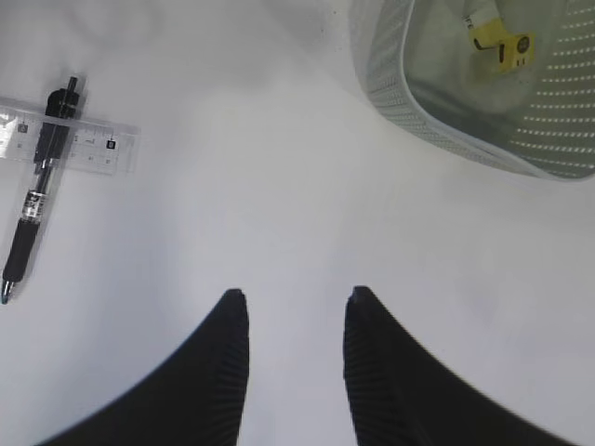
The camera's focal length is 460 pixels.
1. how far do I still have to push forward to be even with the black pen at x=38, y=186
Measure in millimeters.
About 168 millimeters.
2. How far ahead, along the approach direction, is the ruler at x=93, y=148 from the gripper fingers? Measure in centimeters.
About 18.0 centimeters.
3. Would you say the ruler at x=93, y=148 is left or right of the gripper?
Left.
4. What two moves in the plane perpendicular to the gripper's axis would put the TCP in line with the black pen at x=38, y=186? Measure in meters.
0.155 meters left, 0.033 meters down.
